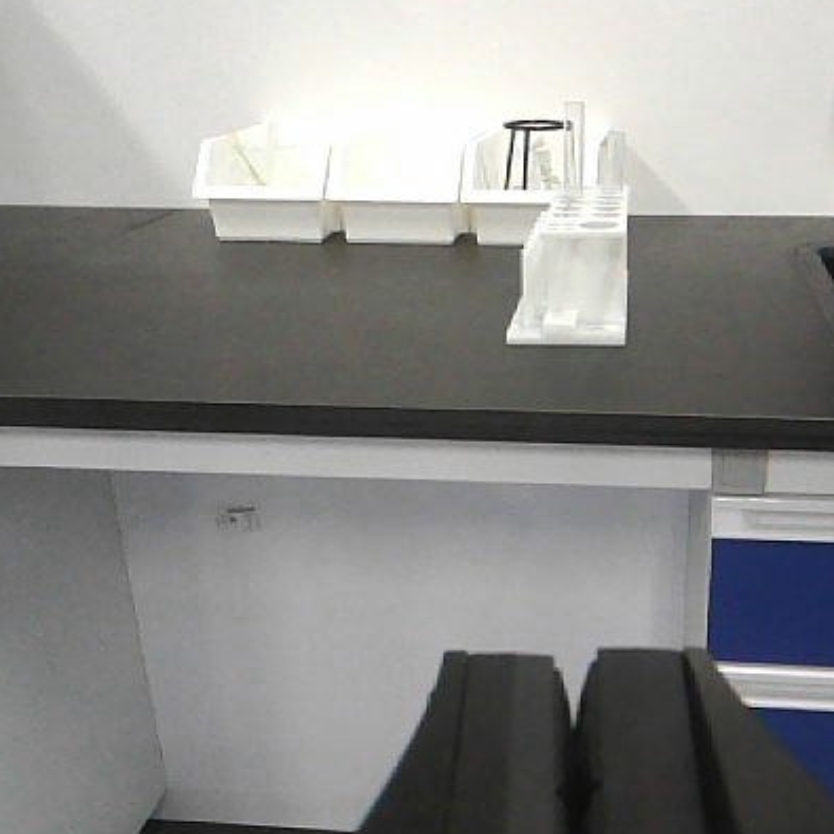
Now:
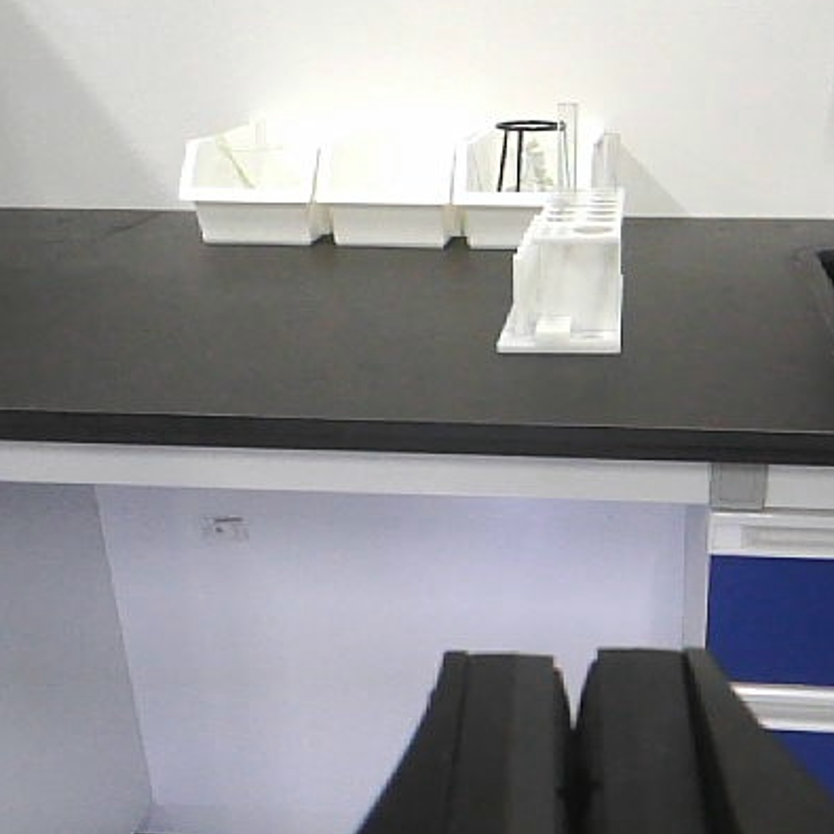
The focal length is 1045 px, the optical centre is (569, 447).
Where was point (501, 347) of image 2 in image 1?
[510, 338]
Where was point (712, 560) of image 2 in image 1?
[714, 543]
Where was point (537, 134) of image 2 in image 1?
[543, 133]
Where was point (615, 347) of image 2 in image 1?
[620, 339]
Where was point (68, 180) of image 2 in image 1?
[83, 178]
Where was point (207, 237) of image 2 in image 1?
[221, 234]
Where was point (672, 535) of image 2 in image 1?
[675, 519]
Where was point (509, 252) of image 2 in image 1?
[517, 247]
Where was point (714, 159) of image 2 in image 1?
[717, 158]
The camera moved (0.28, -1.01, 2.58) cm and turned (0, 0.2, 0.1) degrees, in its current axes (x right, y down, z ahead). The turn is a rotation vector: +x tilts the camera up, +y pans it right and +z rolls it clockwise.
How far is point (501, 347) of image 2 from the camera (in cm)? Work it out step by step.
Match in image 1: (510, 338)
Lens distortion: small
Corrected for the turn = (510, 338) rotated by (0, -0.2, -0.1) degrees = (506, 338)
Shift in y = 338 - 347 = -9 px, too small to triangulate
Depth by eye ≈ 84.4 cm
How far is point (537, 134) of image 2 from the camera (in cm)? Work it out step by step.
Match in image 1: (543, 133)
Lens distortion: small
Corrected for the turn = (543, 133) rotated by (0, -0.2, -0.1) degrees = (539, 133)
Shift in x = 539 - 537 = 2 px, too small to triangulate
Depth by eye ≈ 122.0 cm
